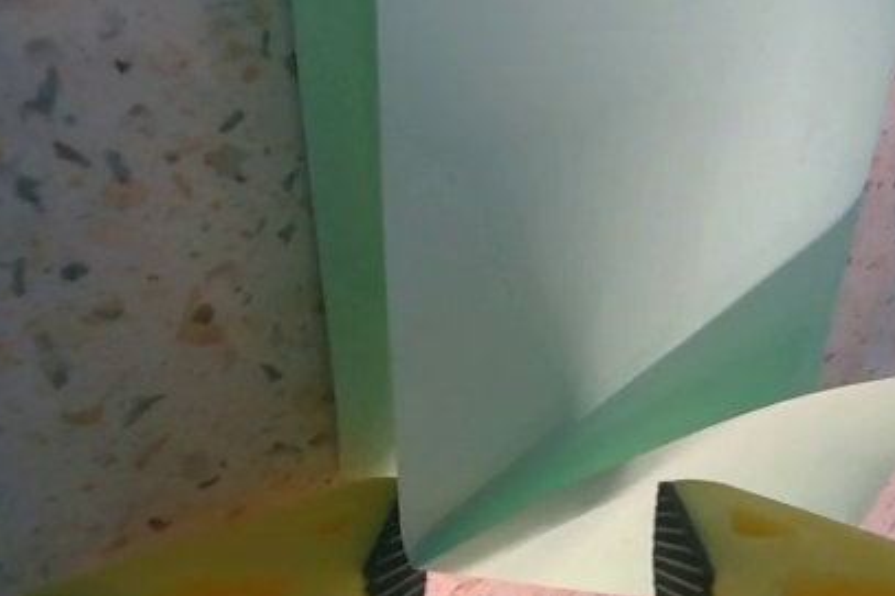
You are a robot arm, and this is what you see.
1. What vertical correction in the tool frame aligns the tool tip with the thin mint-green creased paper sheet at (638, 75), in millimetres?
Up: 45 mm.
